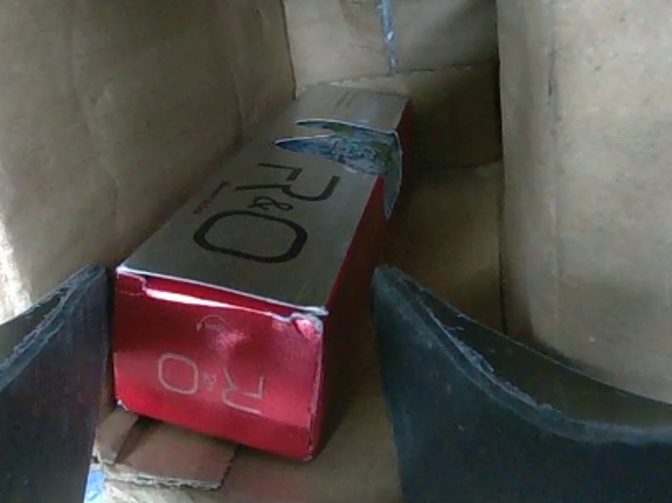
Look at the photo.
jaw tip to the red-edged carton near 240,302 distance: 2 centimetres
